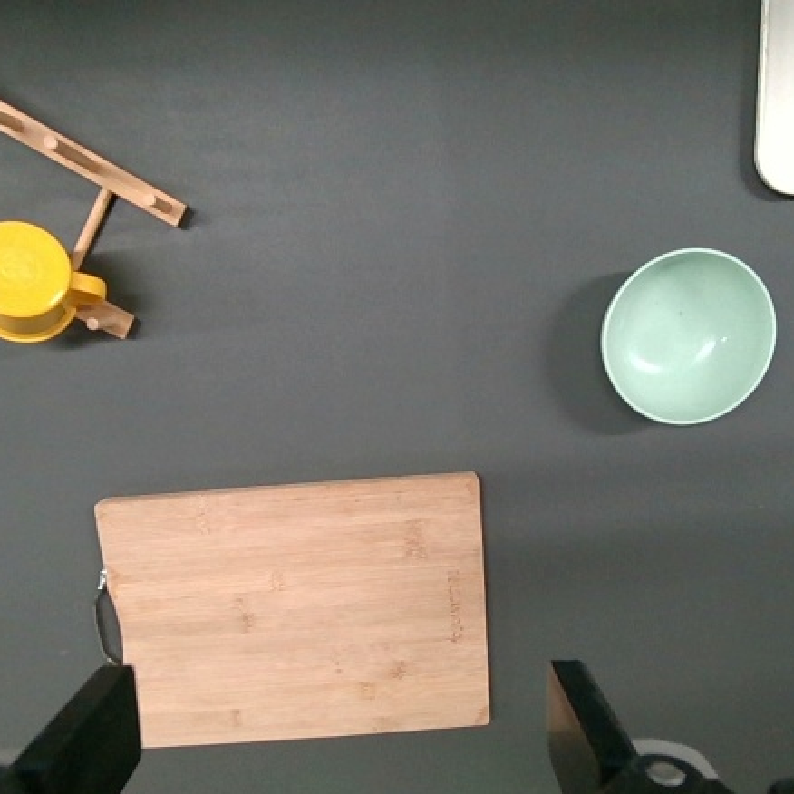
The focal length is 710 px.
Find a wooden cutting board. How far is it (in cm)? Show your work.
Location: (301, 608)
Endpoints: (120, 623), (483, 598)
Apparent size = √((483 - 120)² + (623 - 598)²) = 364 px
Real size ≈ 32.4 cm
Distance from the camera = focal length × real size / apparent size = 710 × 32.4 / 364 = 63.2 cm
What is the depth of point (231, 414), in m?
0.598
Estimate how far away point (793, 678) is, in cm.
65.2
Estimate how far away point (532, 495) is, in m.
0.614
